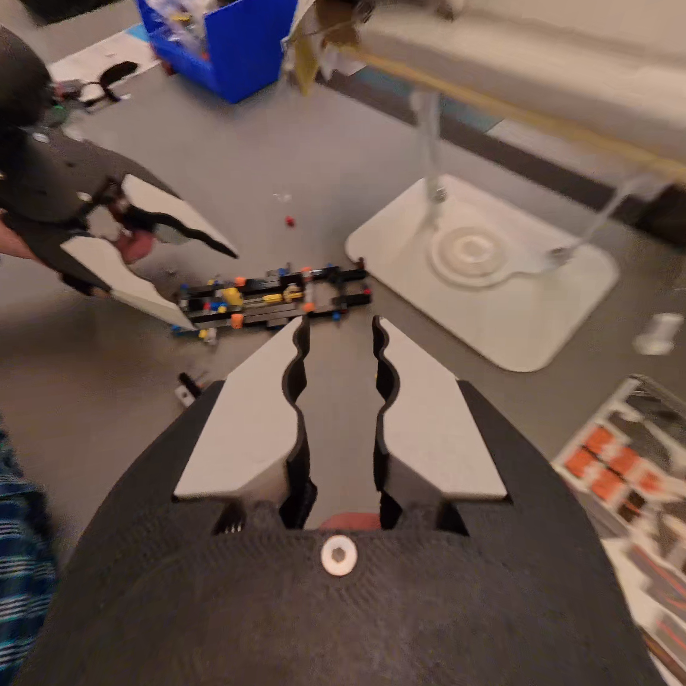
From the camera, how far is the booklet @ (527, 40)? ~143 millimetres
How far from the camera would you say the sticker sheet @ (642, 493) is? ~205 millimetres
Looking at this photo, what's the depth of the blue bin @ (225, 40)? ~419 millimetres
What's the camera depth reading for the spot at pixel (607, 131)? ~138 millimetres
